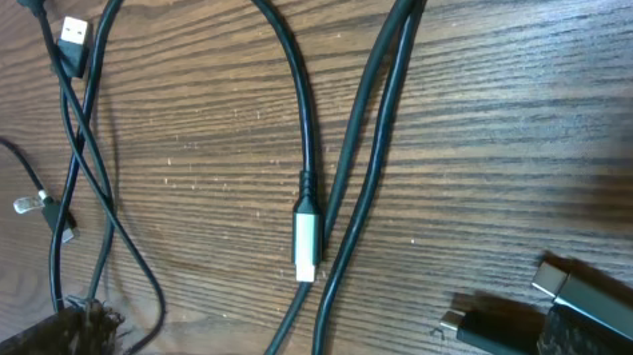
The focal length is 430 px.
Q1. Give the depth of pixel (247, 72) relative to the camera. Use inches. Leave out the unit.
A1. 7.0

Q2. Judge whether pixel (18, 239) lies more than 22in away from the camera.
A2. No

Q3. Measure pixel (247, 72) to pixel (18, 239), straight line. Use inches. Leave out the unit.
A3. 10.6

